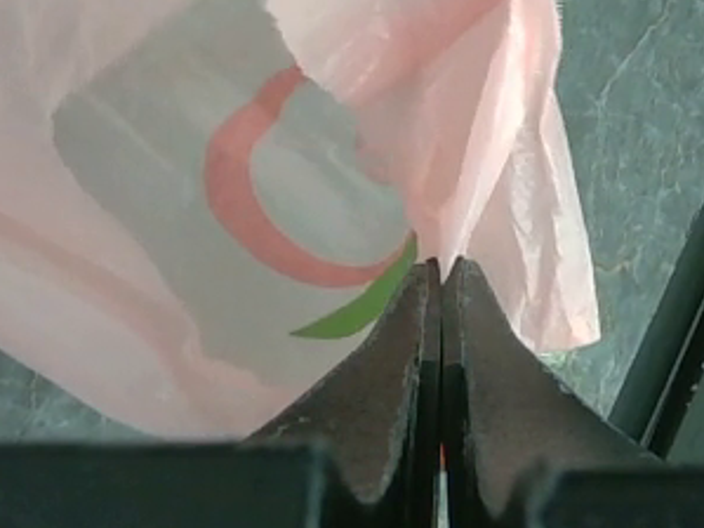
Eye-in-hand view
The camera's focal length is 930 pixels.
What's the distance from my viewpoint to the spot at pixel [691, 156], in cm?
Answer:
Looking through the camera, the spot at pixel [691, 156] is about 42.8 cm away.
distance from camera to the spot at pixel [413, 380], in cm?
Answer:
Along the camera's viewing axis, the spot at pixel [413, 380] is 9.9 cm out.
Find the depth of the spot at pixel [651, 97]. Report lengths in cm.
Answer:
The spot at pixel [651, 97] lies at roughly 42.1 cm from the camera.
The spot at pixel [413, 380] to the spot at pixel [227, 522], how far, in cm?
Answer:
Taking depth into account, the spot at pixel [413, 380] and the spot at pixel [227, 522] are 6.6 cm apart.
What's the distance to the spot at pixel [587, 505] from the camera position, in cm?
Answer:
From the viewpoint of this photo, the spot at pixel [587, 505] is 3.3 cm away.
